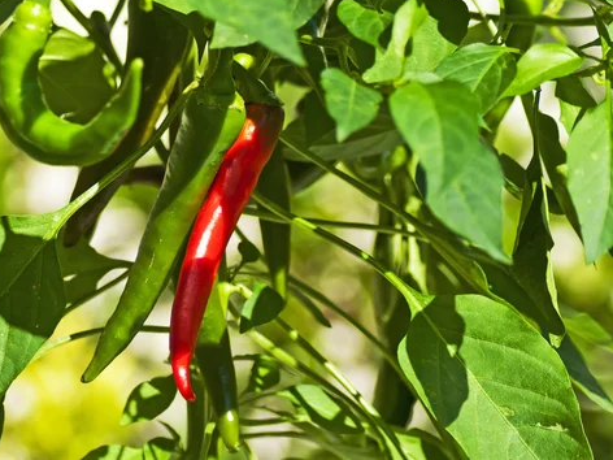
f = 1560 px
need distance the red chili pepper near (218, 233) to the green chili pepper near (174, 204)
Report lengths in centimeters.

about 1.9 cm

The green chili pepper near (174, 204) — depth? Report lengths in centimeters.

about 54.9 cm

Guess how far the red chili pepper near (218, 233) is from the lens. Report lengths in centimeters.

about 55.2 cm

